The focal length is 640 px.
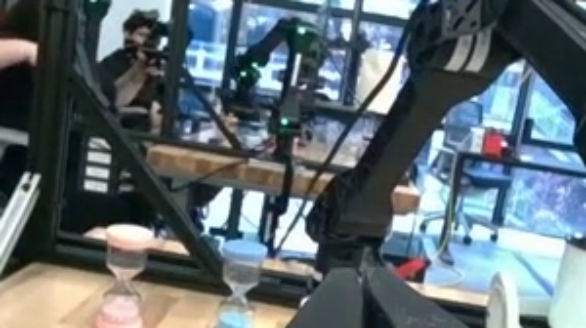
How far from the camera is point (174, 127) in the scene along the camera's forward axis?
208.3 centimetres

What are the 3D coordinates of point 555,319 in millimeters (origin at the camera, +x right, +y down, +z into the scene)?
(270, 159, 637)

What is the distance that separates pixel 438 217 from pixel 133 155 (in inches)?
143.21

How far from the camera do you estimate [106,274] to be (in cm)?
76.0

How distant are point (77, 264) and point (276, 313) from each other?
25.0 centimetres

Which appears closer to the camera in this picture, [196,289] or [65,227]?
[196,289]

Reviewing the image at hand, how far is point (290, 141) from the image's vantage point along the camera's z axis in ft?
6.06

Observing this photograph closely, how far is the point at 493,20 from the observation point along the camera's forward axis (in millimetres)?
531

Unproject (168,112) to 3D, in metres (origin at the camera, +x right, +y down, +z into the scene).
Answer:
(-0.393, -0.163, 2.053)

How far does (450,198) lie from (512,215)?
472mm

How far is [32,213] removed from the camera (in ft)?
2.48

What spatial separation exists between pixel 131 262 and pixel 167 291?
0.14m

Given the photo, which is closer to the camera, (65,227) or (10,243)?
(10,243)

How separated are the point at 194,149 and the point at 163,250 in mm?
1049

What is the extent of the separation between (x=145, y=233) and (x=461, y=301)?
416 mm

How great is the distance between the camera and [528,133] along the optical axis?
407.7 cm

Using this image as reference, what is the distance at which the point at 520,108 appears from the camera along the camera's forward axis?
13.358 feet

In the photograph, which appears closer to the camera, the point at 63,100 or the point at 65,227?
the point at 63,100

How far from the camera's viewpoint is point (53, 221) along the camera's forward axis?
0.77 metres

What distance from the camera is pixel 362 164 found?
2.308ft

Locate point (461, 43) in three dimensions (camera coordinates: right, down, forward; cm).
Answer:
(14.9, -10.5, 56.1)
